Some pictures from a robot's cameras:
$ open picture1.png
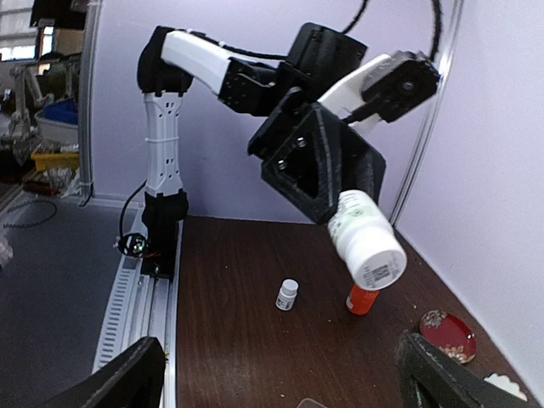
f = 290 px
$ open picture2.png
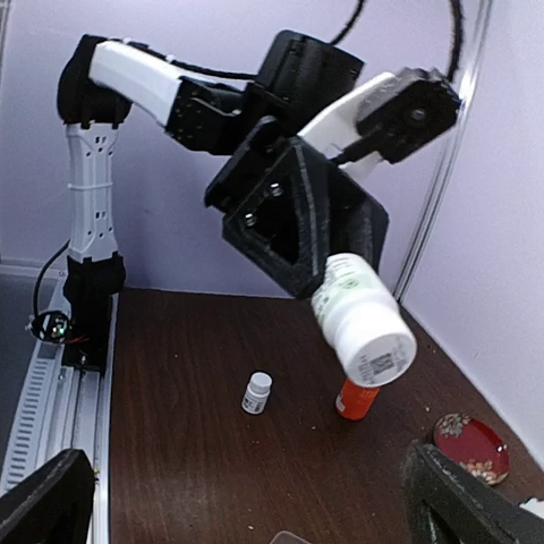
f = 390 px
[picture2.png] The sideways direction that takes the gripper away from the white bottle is left.
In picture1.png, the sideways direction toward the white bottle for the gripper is right.
